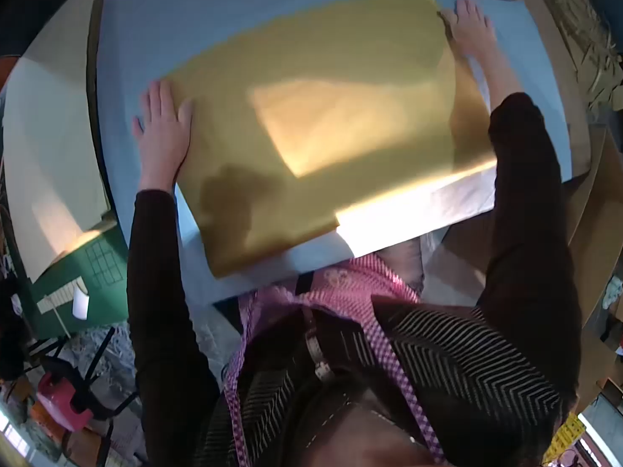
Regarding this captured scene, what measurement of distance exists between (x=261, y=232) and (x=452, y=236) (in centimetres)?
80.3

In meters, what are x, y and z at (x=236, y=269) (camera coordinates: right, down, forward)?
(-0.114, 0.054, 0.380)

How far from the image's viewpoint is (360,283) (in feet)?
1.407

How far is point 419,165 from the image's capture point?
332 mm

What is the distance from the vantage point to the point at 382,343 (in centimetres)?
20.2

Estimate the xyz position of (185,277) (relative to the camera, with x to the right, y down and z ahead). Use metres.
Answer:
(-0.206, 0.069, 0.383)

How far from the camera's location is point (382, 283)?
1.454ft

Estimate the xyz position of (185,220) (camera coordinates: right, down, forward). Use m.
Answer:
(-0.197, -0.021, 0.370)

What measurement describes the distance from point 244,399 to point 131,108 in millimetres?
472

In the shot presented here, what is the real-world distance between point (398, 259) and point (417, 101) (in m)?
0.279

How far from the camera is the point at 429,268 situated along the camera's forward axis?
0.977 metres

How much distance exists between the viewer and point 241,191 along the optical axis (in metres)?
0.349

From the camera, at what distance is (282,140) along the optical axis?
0.338 metres

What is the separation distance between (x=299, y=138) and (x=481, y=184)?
310mm

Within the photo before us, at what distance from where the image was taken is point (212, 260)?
37.4 centimetres

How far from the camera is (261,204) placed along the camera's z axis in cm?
35.1
